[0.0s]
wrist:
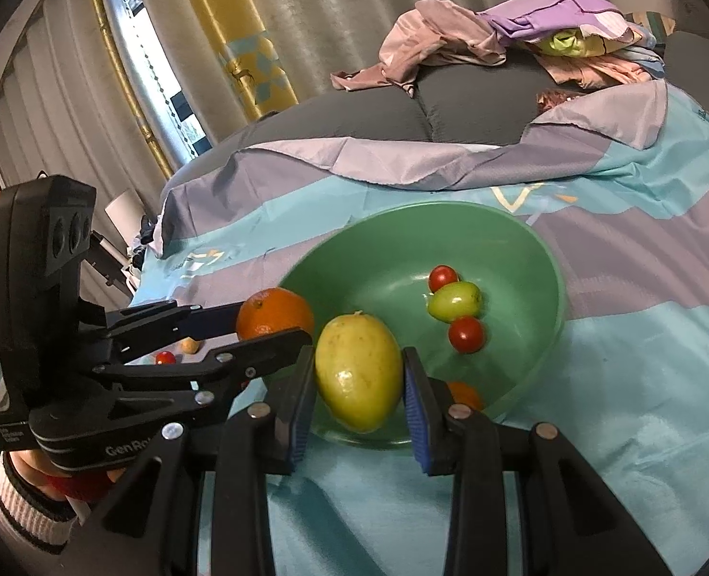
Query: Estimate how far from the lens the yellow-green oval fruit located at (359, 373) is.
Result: Around 9.5cm.
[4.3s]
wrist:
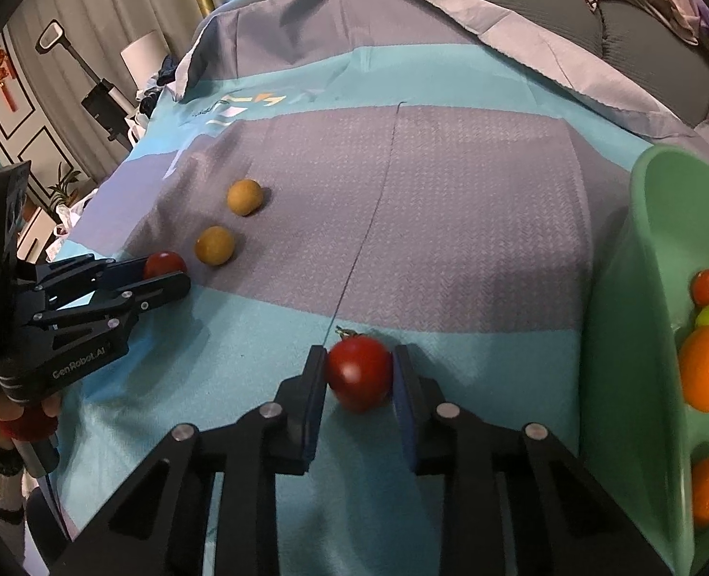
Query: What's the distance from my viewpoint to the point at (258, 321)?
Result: 15.5cm.
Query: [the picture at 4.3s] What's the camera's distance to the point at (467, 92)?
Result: Depth: 24.5cm.
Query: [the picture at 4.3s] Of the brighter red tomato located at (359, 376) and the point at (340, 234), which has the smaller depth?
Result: The brighter red tomato located at (359, 376) is closer.
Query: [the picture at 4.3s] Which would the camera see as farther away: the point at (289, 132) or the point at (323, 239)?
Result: The farther one is the point at (289, 132).
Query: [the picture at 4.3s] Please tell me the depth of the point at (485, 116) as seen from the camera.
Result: It's 16.6cm away.
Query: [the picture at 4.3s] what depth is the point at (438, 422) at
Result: Its depth is about 7.3cm.
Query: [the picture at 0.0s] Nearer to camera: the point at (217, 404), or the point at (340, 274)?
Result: The point at (217, 404), I think.
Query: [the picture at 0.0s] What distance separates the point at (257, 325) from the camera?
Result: 14.6cm from the camera.
